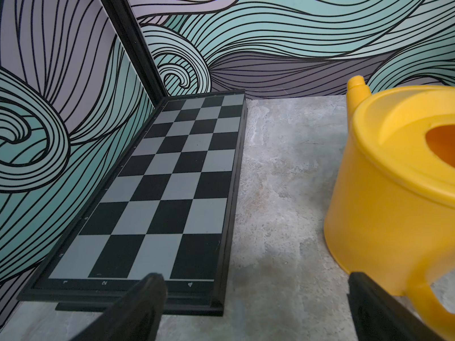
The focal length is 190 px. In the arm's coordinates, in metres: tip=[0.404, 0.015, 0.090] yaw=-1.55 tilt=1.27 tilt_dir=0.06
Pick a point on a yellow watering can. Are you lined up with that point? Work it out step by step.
Yellow watering can: pixel (432, 194)
Where the gripper would land, going straight down: (268, 320)
Gap right in the image ≈ 0.078 m
Gap up in the image ≈ 0.018 m
Image right, in the arm's axes = (cos(yaw), sin(yaw)) = (cos(-1.55), sin(-1.55)) = (0.021, -1.000)
Image up, in the arm's axes = (-sin(yaw), cos(yaw)) = (1.000, 0.021)
Move = gap right × image right + gap up × image up = 0.078 × (0.021, -1.000) + 0.018 × (1.000, 0.021) = (0.020, -0.078) m
Goal = tip + move = (0.404, 0.015) + (0.020, -0.078) = (0.424, -0.063) m
Distance to move = √(0.020² + (-0.078)²) = 0.081 m
Lined up (within 0.02 m)? 0.081 ≥ 0.02, so no
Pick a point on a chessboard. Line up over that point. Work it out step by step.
Chessboard: pixel (155, 223)
Where the gripper would land, going straight down: (268, 320)
Gap right in the image ≈ -0.101 m
Gap up in the image ≈ 0.066 m
Image right, in the arm's axes = (cos(yaw), sin(yaw)) = (cos(-1.55), sin(-1.55)) = (0.021, -1.000)
Image up, in the arm's axes = (-sin(yaw), cos(yaw)) = (1.000, 0.021)
Move = gap right × image right + gap up × image up = -0.101 × (0.021, -1.000) + 0.066 × (1.000, 0.021) = (0.064, 0.102) m
Goal = tip + move = (0.404, 0.015) + (0.064, 0.102) = (0.468, 0.117) m
Distance to move = √(0.064² + 0.102²) = 0.120 m
Already lined up (within 0.02 m)? 0.120 ≥ 0.02, so no
